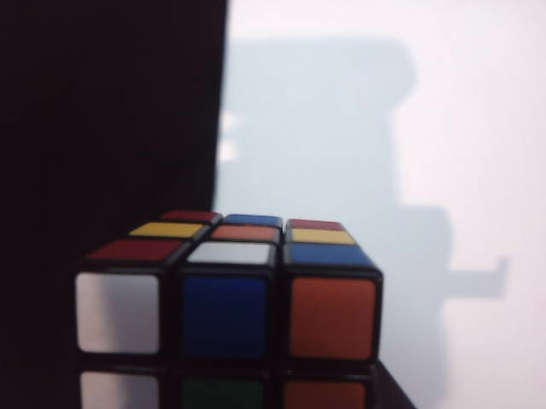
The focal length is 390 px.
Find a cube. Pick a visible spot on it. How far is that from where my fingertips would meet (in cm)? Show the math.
Where the fingertips would meet: pixel (241, 354), depth ≈ 9.6 cm
Cube: pixel (122, 277), depth ≈ 6.9 cm
Ahead = object depth - fingertip depth = 6.9 - 9.6 = -2.7 cm
Right of the fingertips ≈ -1.8 cm
Down from the fingertips ≈ -2.4 cm
Total distance = √(ahead² + right² + down²) = √((-2.7)² + (-1.8)² + (-2.4)²) = 4.0 cm
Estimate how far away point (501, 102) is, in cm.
16.0
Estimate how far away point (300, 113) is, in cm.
16.2
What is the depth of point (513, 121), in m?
0.161
